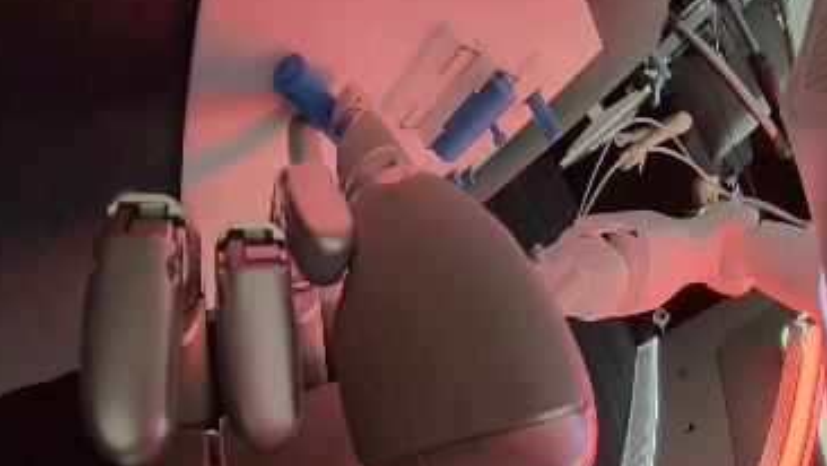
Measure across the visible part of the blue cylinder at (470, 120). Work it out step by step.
Actual size ~ 6.0 cm
Opposite edges: (437, 154), (509, 82)
Size in pixels = sqrt((509 - 437)**2 + (154 - 82)**2) = 102 px
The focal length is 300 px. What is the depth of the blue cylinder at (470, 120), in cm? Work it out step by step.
Distance = focal length * actual size / size in pixels = 300 * 6.0 / 102 = 17.6 cm
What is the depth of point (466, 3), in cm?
13.3
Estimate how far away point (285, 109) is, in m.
0.13
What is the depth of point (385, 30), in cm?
12.5
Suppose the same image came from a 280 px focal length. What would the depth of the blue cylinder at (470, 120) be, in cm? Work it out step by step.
Distance = focal length * actual size / size in pixels = 280 * 6.0 / 102 = 16.5 cm
